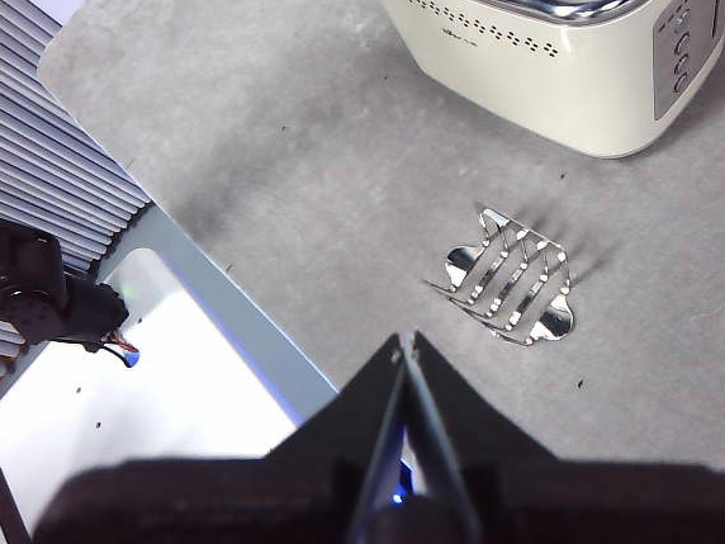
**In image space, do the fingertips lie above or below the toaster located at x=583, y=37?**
Below

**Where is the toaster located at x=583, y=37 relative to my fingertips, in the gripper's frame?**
9.6 centimetres right, 6.1 centimetres up, 22.6 centimetres forward

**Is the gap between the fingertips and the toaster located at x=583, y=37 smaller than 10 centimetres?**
No

